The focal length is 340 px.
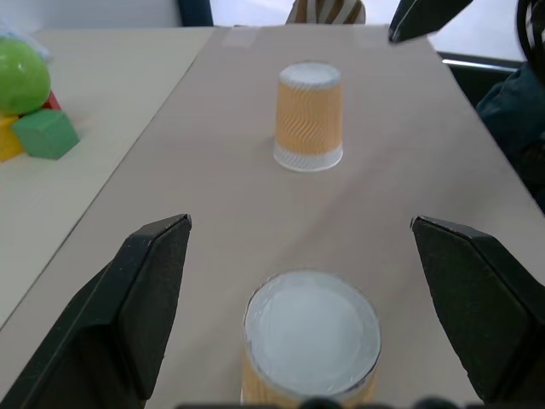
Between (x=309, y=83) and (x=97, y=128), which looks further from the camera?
(x=97, y=128)

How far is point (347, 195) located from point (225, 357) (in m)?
0.172

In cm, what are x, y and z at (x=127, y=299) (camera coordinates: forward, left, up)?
(6.2, 2.7, -1.7)

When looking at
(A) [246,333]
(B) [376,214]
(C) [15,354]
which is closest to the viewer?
(A) [246,333]

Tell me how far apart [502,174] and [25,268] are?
426 millimetres

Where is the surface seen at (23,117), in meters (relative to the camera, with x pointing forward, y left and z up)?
(0.375, 0.281, 0.099)

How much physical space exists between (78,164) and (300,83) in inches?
10.12

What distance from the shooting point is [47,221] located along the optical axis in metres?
0.303

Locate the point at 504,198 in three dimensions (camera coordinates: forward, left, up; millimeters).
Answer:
(291, -204, 6)

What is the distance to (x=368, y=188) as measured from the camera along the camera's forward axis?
0.309m

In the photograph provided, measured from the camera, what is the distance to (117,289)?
63 mm

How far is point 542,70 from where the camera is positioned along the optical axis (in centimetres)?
16.0

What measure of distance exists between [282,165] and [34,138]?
275mm

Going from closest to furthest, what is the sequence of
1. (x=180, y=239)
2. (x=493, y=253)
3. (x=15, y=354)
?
(x=493, y=253), (x=180, y=239), (x=15, y=354)

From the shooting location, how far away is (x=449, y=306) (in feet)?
0.275

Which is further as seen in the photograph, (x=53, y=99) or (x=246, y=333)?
(x=53, y=99)

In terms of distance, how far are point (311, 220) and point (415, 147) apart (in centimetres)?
15.4

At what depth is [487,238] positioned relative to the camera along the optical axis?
0.077 metres

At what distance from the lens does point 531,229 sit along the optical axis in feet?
0.864

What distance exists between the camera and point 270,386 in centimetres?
11.6

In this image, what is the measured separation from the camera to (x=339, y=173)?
328mm

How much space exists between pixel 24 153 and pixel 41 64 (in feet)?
0.344

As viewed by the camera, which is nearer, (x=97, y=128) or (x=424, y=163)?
(x=424, y=163)
